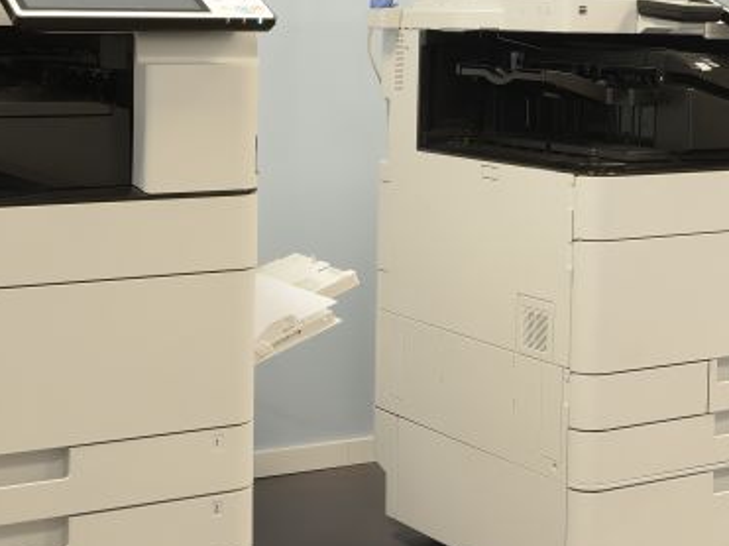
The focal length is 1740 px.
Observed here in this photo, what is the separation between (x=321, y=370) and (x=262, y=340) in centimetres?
122

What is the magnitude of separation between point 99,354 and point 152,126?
0.99 ft

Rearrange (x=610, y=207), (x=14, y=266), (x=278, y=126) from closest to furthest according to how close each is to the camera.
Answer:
(x=14, y=266) < (x=610, y=207) < (x=278, y=126)

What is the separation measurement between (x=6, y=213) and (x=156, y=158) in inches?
8.2

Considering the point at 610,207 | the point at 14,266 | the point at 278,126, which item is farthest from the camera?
the point at 278,126

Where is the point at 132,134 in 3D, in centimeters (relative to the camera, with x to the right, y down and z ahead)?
(-30, -18, 233)

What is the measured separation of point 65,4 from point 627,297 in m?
1.05

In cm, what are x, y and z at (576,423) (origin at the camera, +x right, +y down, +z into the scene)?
(34, 24, 279)

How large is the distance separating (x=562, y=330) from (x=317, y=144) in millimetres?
1143

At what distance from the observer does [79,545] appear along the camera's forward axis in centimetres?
231

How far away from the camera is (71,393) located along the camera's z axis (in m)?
2.28

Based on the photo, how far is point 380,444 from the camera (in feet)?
11.0

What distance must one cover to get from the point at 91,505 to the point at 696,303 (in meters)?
1.08

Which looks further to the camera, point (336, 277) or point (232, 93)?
point (336, 277)

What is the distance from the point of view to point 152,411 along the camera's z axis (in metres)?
2.35

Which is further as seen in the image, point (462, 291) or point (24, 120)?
point (462, 291)

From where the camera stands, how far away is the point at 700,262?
9.33 ft

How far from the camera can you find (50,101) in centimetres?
231

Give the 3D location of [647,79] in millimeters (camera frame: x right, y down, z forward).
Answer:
(476, -326, 2918)

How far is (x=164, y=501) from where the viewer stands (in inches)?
93.4

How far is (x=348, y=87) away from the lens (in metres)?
3.82

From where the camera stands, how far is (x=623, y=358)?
110 inches

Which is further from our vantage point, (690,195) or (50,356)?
(690,195)
